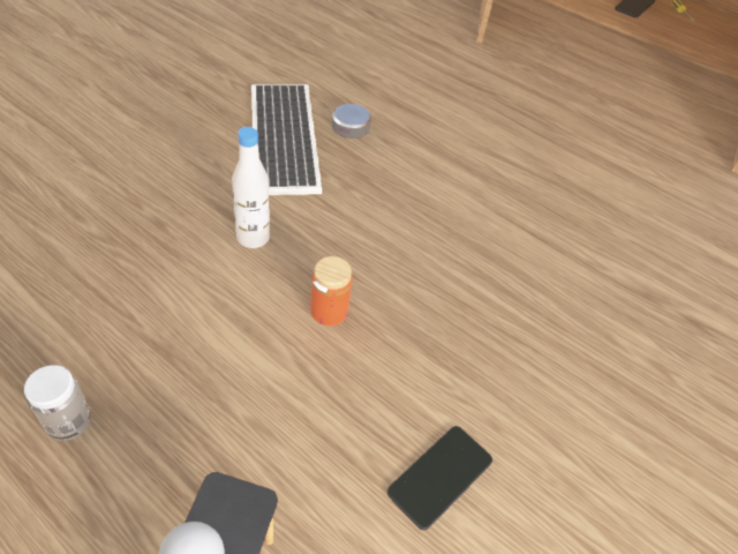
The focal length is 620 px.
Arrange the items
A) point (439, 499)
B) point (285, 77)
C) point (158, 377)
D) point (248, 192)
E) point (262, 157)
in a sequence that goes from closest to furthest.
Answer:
1. point (439, 499)
2. point (158, 377)
3. point (248, 192)
4. point (262, 157)
5. point (285, 77)

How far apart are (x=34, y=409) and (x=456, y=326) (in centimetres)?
64.3

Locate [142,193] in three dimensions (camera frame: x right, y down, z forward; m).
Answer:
(-0.435, -0.160, 1.176)

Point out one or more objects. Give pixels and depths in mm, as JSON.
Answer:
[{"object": "jar", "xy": [58, 402], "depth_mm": 778}, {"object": "can", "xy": [351, 121], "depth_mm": 1330}, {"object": "bottle", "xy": [250, 193], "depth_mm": 1016}]

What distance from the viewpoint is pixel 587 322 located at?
3.577 feet

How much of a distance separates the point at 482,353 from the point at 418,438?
0.191 meters

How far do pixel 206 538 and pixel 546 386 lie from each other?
1.926 ft

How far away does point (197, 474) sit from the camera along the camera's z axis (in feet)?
2.759

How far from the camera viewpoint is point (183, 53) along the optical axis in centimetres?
149.7

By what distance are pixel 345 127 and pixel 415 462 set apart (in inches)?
28.96

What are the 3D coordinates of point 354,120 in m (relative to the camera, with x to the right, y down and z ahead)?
(-0.032, -0.333, 1.334)

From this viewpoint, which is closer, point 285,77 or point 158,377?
point 158,377

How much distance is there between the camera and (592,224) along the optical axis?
1.252 meters

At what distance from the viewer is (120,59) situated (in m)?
1.455

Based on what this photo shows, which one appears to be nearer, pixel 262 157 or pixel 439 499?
pixel 439 499

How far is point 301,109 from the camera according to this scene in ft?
4.499

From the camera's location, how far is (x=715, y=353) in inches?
42.40

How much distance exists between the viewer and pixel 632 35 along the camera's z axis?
175.8 centimetres
